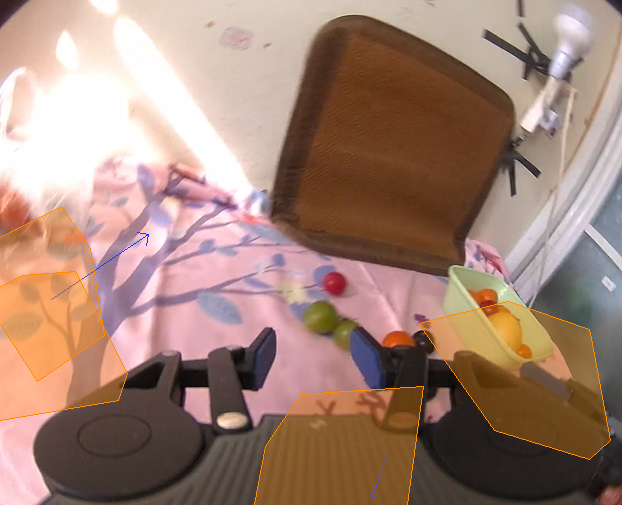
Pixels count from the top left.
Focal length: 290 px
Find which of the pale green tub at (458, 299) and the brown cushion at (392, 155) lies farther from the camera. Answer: The brown cushion, by depth.
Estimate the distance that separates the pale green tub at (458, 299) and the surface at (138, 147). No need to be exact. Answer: They're about 47 cm apart.
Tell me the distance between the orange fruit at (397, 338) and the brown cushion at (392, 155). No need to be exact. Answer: approx 27 cm
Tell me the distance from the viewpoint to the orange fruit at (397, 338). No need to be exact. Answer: That's 25 cm.
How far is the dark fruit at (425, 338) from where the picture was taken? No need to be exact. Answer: It's 28 cm away.
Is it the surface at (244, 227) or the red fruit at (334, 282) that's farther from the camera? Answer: The surface at (244, 227) lies farther out.
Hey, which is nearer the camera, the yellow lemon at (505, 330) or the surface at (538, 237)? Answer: The yellow lemon at (505, 330) is nearer.
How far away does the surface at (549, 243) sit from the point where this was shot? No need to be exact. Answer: Roughly 57 cm.
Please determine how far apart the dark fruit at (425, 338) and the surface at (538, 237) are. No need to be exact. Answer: Approximately 57 cm.
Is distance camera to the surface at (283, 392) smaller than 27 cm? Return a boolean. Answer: true
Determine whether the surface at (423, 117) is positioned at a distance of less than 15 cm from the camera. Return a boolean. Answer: false
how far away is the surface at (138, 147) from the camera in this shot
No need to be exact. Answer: 32 cm or so.
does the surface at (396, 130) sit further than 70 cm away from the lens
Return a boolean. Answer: false
